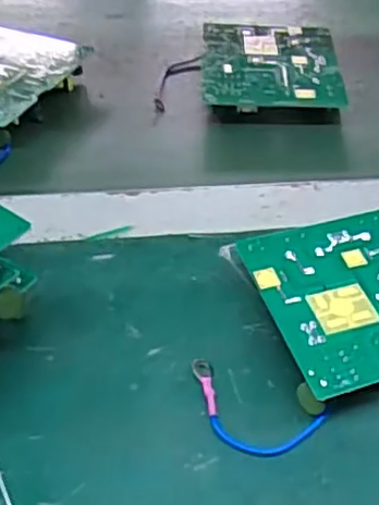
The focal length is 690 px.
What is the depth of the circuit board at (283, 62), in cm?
58.2
